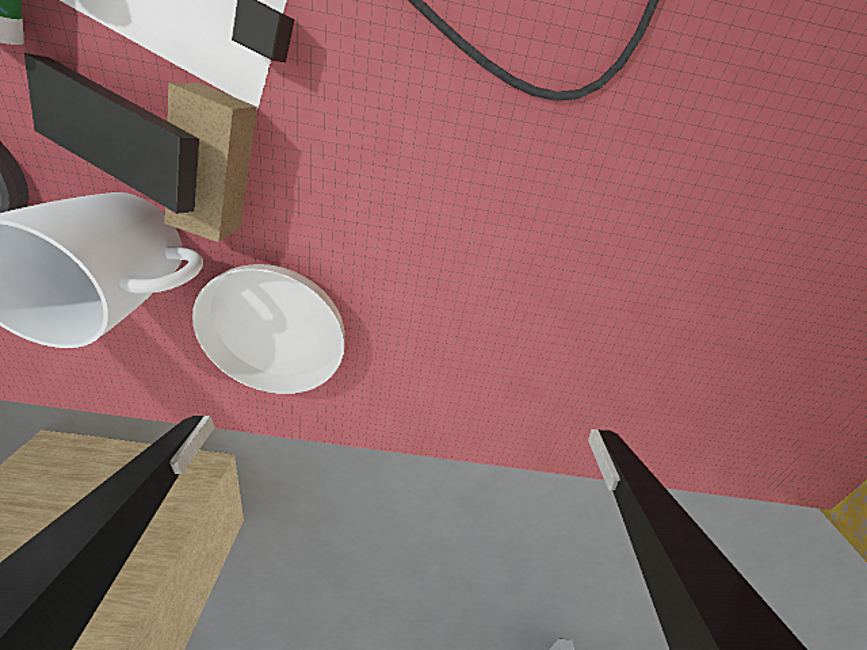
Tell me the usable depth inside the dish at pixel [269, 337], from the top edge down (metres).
0.021
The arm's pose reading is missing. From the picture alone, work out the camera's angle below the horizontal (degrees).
59
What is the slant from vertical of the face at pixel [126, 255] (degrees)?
3
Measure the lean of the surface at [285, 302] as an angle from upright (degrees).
90
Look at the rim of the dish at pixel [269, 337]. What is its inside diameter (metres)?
0.139
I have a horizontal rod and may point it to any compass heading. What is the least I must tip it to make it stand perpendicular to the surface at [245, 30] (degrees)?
90
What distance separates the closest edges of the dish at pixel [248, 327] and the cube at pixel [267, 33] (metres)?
0.154
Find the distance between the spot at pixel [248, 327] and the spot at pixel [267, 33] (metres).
0.249
